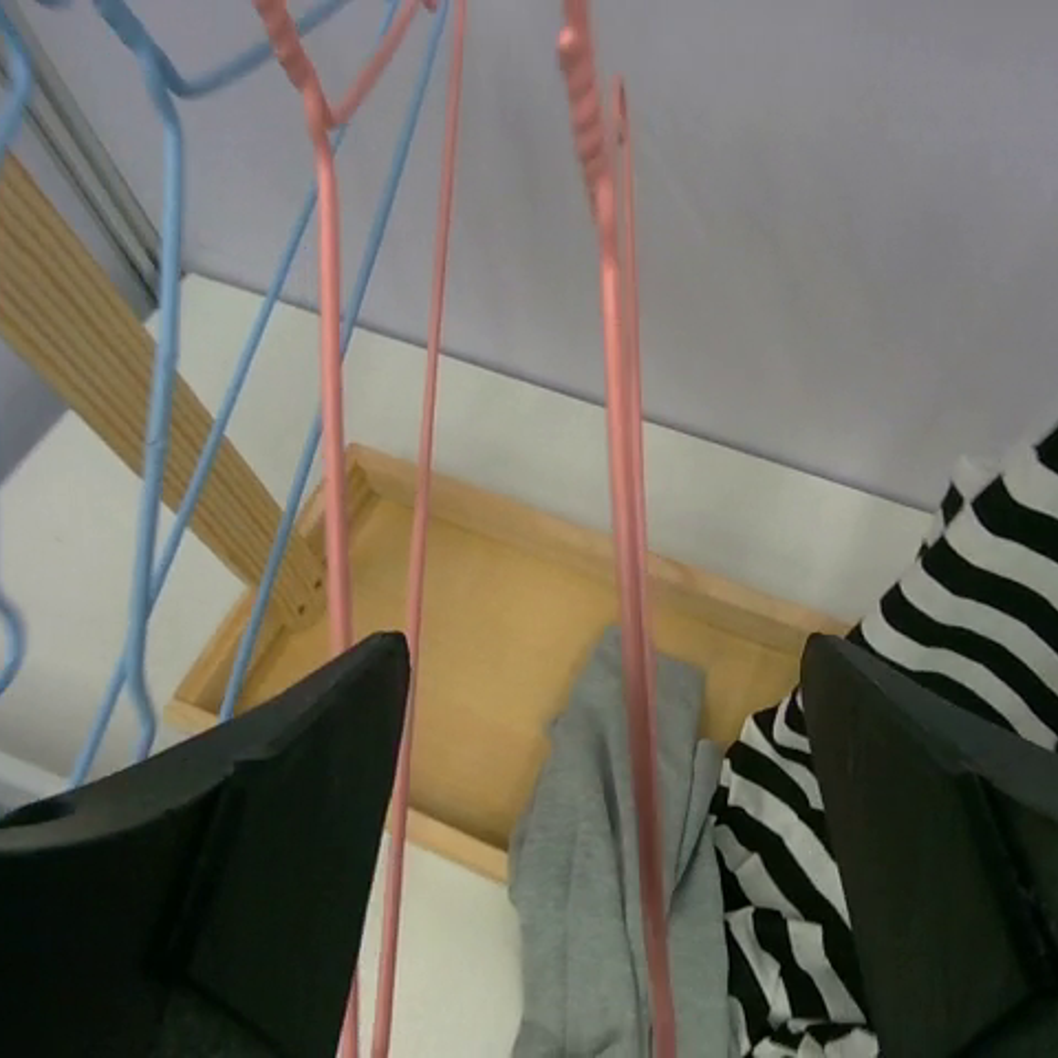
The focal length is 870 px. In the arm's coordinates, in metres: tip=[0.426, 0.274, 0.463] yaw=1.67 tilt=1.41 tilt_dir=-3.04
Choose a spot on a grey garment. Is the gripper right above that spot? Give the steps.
Grey garment: pixel (571, 843)
Going straight down, the gripper lands at: (629, 927)
Offset right in the image ≈ -0.033 m
Offset up in the image ≈ 0.048 m
Image right, in the arm's axes = (cos(yaw), sin(yaw)) = (cos(1.67), sin(1.67)) = (-0.099, 0.995)
Image up, in the arm's axes = (-sin(yaw), cos(yaw)) = (-0.995, -0.099)
Move = offset right × image right + offset up × image up = -0.033 × (-0.099, 0.995) + 0.048 × (-0.995, -0.099) = (-0.044, -0.038) m
Goal = tip + move = (0.426, 0.274) + (-0.044, -0.038) = (0.382, 0.236) m
Distance to move = √((-0.044)² + (-0.038)²) = 0.058 m
Lined up (within 0.02 m)? 0.058 ≥ 0.02, so no
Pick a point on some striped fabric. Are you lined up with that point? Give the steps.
Striped fabric: pixel (1048, 607)
Going straight down, the gripper lands at: (629, 927)
Offset right in the image ≈ 0.171 m
Offset up in the image ≈ 0.092 m
Image right, in the arm's axes = (cos(yaw), sin(yaw)) = (cos(1.67), sin(1.67)) = (-0.099, 0.995)
Image up, in the arm's axes = (-sin(yaw), cos(yaw)) = (-0.995, -0.099)
Move = offset right × image right + offset up × image up = 0.171 × (-0.099, 0.995) + 0.092 × (-0.995, -0.099) = (-0.108, 0.161) m
Goal = tip + move = (0.426, 0.274) + (-0.108, 0.161) = (0.318, 0.435) m
Distance to move = √((-0.108)² + 0.161²) = 0.194 m
Lined up (within 0.02 m)? 0.194 ≥ 0.02, so no
